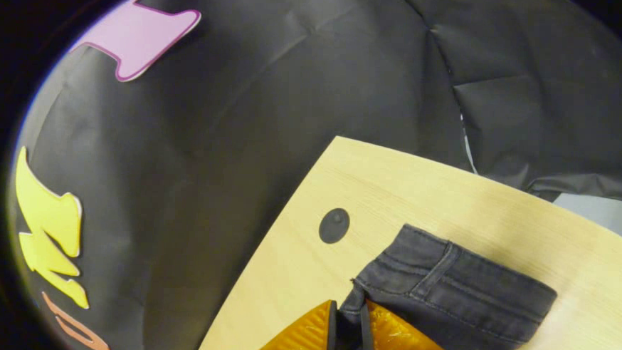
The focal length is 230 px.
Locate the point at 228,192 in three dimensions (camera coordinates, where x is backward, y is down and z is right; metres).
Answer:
(-0.390, 0.030, -0.149)

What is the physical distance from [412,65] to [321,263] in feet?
1.659

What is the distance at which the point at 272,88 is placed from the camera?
0.393 meters

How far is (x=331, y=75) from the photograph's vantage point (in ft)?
1.403

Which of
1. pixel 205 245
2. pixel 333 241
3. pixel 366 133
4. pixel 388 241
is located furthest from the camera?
pixel 366 133

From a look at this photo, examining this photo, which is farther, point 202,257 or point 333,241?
point 202,257

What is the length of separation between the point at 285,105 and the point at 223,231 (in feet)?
0.943

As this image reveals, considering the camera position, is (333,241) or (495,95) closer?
(333,241)

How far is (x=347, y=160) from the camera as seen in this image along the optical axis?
0.390 metres

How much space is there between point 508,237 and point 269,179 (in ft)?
1.287

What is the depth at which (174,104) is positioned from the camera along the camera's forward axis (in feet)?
0.994

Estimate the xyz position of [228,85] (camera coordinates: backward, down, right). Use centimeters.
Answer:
(-35.0, -17.6, -14.4)

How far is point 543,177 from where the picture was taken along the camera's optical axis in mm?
555

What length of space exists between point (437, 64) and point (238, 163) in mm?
559

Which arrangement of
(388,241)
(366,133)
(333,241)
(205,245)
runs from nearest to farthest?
(388,241) < (333,241) < (205,245) < (366,133)

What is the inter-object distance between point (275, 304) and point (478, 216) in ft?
1.051

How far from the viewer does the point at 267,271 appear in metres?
0.366

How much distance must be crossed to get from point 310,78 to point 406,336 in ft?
1.507

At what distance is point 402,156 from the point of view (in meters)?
0.301

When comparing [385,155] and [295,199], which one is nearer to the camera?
[385,155]

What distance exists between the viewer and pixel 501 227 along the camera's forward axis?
5.79 inches

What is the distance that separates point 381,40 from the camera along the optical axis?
0.407 meters

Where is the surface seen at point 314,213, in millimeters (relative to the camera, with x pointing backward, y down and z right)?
(-365, 70, 6)
